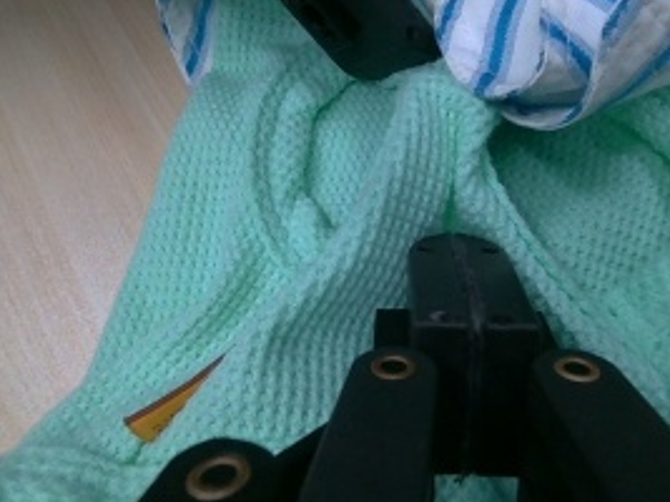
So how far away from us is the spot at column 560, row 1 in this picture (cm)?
9.8 centimeters

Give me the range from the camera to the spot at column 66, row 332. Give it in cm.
13.3 centimeters

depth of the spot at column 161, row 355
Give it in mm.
101 millimeters

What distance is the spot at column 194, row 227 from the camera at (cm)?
11.7 centimeters

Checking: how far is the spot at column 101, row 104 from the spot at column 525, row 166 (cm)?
11.9 centimeters

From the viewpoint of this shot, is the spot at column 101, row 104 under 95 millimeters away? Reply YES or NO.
NO

